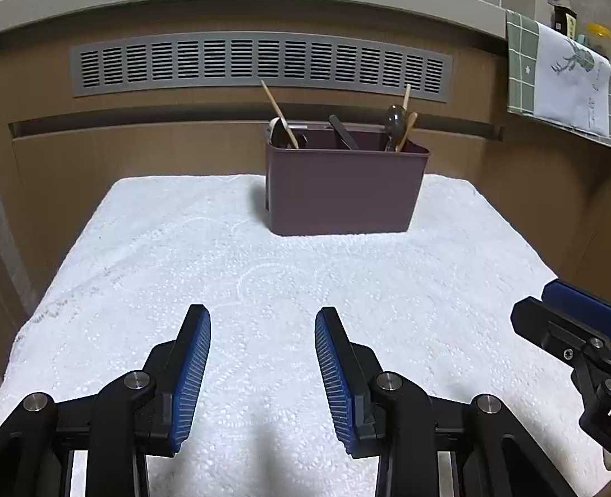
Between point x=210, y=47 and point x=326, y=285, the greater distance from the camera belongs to point x=210, y=47.
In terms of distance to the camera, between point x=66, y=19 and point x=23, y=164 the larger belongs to point x=23, y=164.
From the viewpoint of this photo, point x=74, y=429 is 6 centimetres away.
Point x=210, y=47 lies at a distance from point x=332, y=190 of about 26 centimetres.
